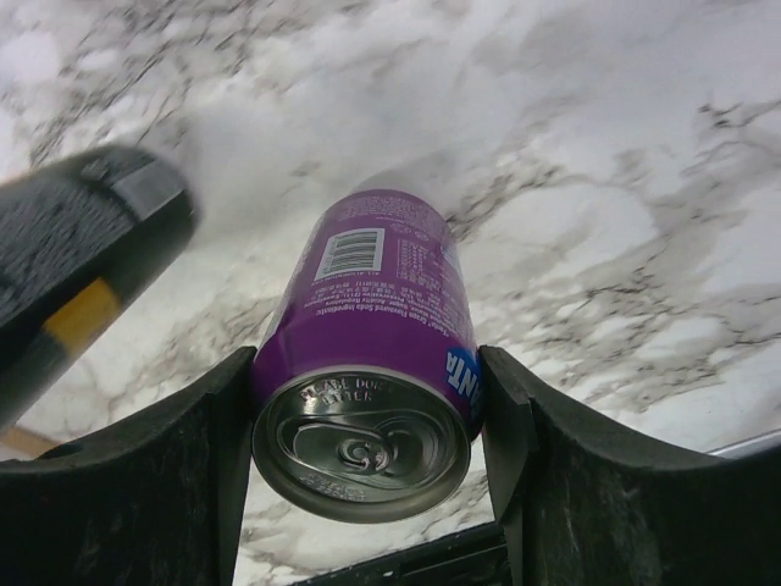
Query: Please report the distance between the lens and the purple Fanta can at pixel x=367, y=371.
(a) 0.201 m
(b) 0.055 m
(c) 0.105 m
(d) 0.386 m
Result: (c) 0.105 m
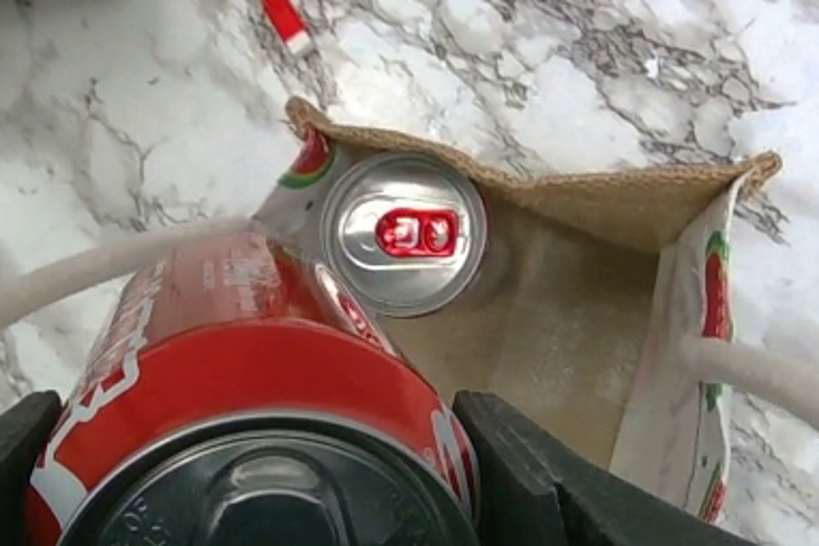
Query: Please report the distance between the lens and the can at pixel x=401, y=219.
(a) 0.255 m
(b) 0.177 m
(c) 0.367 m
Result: (a) 0.255 m
